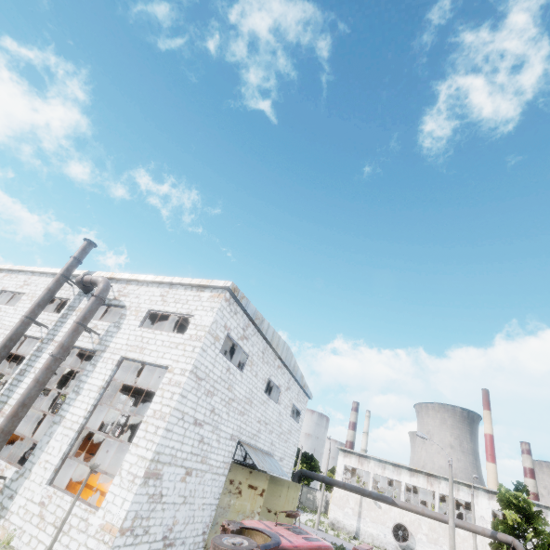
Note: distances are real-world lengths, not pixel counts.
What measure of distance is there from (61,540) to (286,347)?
14.4 meters

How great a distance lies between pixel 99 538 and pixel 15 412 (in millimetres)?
6275

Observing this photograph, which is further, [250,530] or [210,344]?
[210,344]

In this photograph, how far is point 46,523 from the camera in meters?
10.2

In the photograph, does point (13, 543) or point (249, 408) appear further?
point (249, 408)

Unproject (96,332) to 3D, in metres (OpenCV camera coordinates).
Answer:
(-8.95, 2.94, 15.02)

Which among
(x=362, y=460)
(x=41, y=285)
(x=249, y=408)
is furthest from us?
(x=362, y=460)

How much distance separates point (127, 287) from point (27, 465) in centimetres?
860

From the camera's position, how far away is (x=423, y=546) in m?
35.0

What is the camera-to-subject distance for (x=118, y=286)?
56.0 ft

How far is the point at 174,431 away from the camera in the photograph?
11.5m

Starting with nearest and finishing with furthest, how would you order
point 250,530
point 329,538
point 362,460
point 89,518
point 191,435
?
point 250,530 < point 89,518 < point 191,435 < point 329,538 < point 362,460

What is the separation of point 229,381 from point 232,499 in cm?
623

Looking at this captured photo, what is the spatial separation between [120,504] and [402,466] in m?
42.6

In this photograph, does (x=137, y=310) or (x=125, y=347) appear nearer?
(x=125, y=347)

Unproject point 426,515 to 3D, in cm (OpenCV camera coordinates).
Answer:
(1201, 1909, 2273)

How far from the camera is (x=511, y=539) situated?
2060cm

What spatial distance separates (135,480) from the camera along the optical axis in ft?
33.5

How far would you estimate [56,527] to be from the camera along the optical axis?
1007 centimetres

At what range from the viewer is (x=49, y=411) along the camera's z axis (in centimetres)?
3631

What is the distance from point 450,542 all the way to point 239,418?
686 inches

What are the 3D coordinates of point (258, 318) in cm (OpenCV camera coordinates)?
(-93, 256, 1702)

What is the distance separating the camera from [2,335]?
57.5 ft
